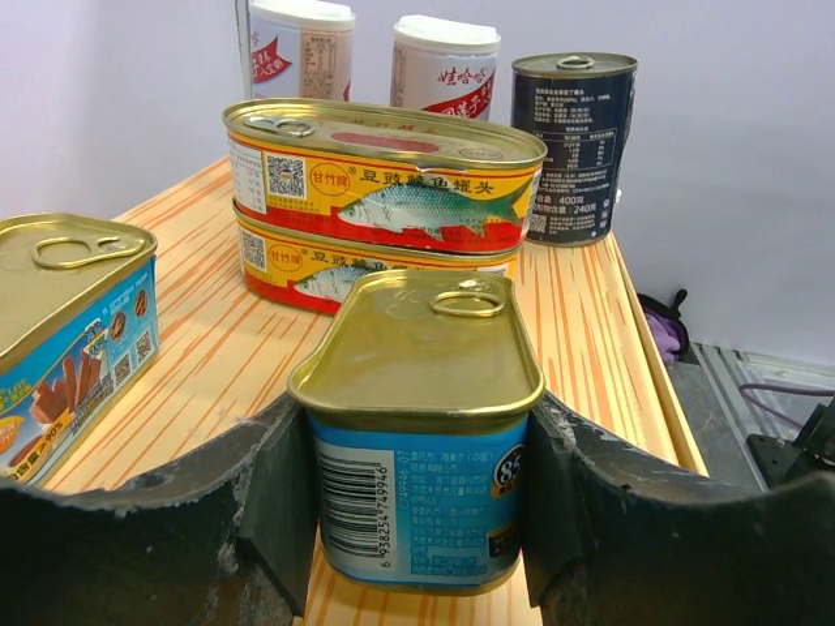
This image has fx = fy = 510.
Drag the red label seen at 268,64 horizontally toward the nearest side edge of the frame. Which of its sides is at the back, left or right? right
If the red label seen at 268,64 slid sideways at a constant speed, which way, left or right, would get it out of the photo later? right
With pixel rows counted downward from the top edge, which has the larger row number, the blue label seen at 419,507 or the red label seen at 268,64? the blue label
